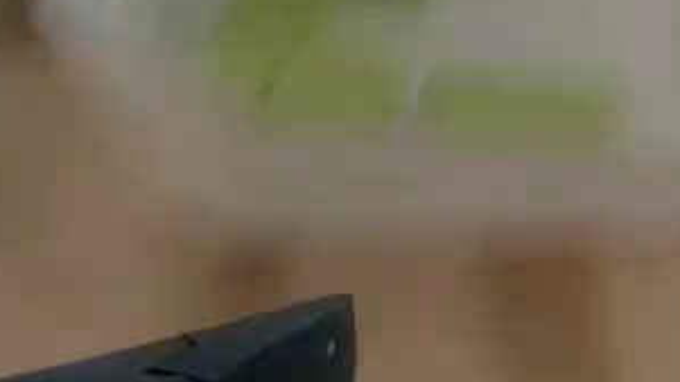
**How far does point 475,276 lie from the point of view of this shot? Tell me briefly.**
Close to 20.8 cm.

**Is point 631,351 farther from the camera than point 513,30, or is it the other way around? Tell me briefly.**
I'd go with point 513,30.

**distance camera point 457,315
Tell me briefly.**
20.1 cm from the camera.

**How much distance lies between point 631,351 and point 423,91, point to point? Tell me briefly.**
I'd say 10.6 cm.

